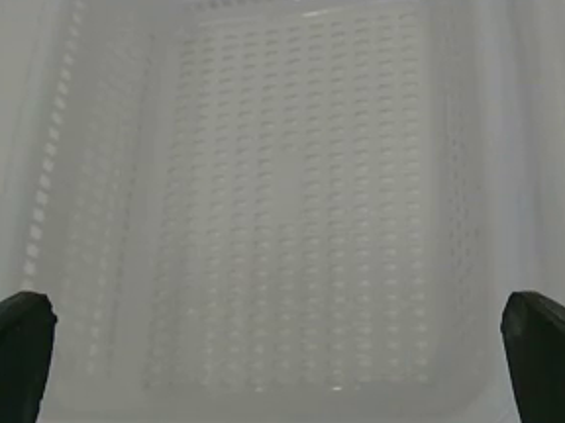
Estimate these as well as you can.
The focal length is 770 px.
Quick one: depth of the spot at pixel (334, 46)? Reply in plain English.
The spot at pixel (334, 46) appears at a camera distance of 52.8 cm.
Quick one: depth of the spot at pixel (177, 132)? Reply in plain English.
The spot at pixel (177, 132) appears at a camera distance of 53.2 cm.
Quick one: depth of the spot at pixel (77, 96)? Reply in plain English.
The spot at pixel (77, 96) appears at a camera distance of 46.8 cm.
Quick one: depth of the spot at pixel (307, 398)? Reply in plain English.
The spot at pixel (307, 398) appears at a camera distance of 43.3 cm.
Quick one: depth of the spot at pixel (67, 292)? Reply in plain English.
The spot at pixel (67, 292) appears at a camera distance of 43.7 cm.
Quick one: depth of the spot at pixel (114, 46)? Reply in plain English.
The spot at pixel (114, 46) appears at a camera distance of 51.1 cm.
